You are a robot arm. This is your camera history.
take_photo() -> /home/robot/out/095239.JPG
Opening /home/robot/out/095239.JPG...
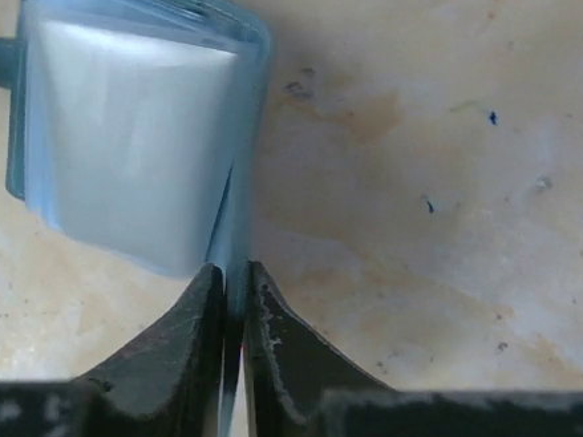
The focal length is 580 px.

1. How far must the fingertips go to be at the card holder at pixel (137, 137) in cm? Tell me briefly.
approx 4.7 cm
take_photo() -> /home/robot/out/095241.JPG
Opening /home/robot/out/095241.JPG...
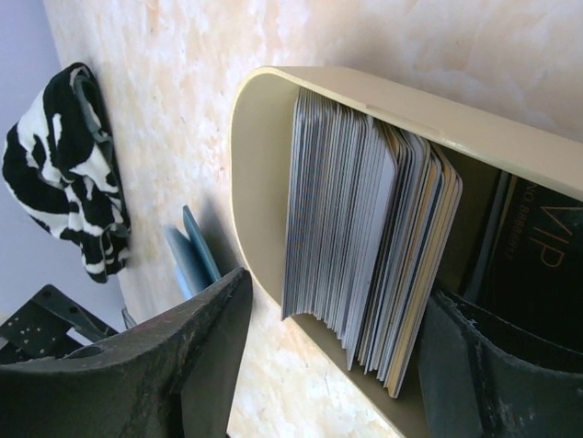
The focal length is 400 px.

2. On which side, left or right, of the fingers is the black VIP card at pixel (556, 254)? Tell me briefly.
I'd say right.
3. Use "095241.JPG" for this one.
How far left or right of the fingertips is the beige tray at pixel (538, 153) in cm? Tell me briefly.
For the beige tray at pixel (538, 153): 4.8 cm right.
